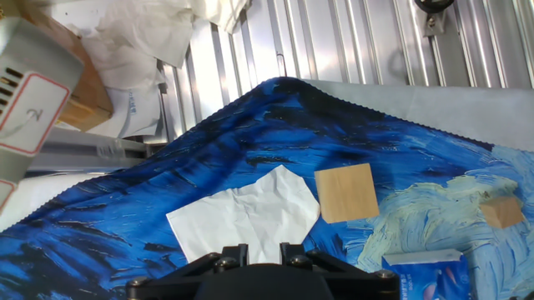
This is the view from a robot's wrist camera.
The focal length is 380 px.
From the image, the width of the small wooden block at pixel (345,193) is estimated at 6 cm.
